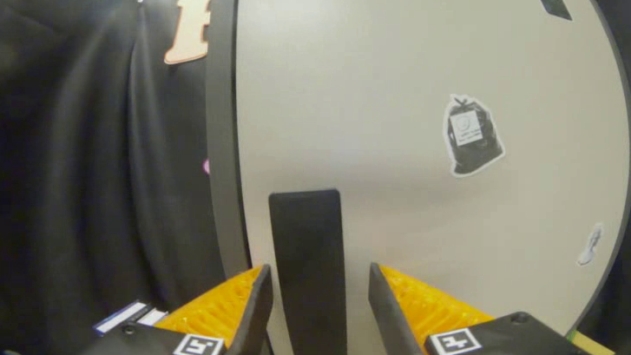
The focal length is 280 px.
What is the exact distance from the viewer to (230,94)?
143 millimetres

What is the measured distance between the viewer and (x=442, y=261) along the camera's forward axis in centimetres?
14.9

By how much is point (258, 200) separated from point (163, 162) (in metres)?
0.677

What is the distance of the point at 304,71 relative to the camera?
0.465 feet

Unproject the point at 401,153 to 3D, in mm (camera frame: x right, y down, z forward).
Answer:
(45, -14, 144)

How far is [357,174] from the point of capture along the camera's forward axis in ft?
0.478

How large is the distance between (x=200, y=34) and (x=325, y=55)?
771mm

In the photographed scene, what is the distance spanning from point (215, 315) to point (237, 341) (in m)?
0.021

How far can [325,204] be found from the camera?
0.142m

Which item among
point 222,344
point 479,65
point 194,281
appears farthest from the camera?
point 194,281

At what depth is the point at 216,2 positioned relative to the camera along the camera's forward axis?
139mm

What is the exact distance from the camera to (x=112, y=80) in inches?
26.06

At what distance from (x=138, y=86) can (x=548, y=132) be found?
944mm

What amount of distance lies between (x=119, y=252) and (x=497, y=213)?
867mm

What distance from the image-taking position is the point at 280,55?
0.141 m

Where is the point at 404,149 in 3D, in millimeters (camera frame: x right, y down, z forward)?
(47, -16, 144)

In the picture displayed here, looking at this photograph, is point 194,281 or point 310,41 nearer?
point 310,41

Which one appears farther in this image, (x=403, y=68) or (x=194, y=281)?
(x=194, y=281)

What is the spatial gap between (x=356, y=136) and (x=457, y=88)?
0.068 m

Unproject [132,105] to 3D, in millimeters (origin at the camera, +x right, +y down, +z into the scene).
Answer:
(-553, -233, 701)

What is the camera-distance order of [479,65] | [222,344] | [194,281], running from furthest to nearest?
[194,281] → [479,65] → [222,344]

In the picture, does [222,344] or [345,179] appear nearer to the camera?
[222,344]

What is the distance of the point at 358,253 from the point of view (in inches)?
5.87
